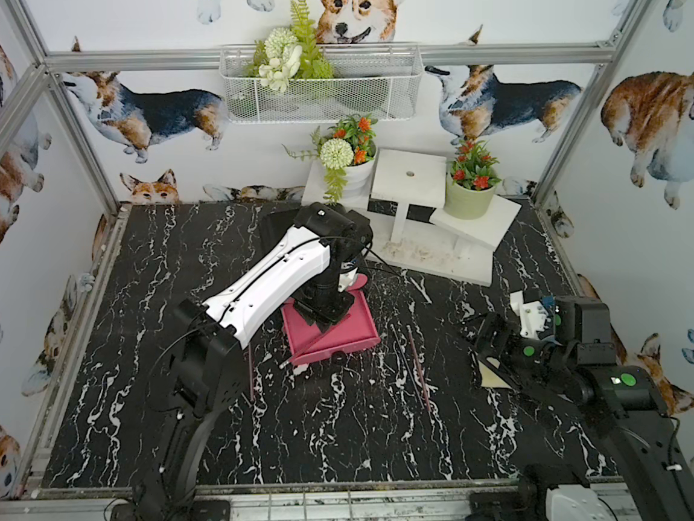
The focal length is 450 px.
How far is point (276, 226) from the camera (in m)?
0.962
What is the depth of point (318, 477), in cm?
80.3
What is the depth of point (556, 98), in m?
1.058
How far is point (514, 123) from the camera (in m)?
1.109
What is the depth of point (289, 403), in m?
0.888
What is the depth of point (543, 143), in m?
1.149
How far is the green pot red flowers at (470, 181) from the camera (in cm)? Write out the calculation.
Endpoints: (447, 174), (494, 188)
True size ≈ 9.6 cm
Apparent size = √((494 − 447)² + (188 − 174)²) = 49 px
Distance from the camera = focal length × true size / apparent size = 450 × 9.6 / 49 = 88.2 cm
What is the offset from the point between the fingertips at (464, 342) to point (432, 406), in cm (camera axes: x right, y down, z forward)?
-2.1, 15.2, 11.8
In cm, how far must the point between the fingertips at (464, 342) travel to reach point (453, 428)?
20.7
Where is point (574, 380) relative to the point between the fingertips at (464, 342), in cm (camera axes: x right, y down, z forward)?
6.2, -0.2, -21.3
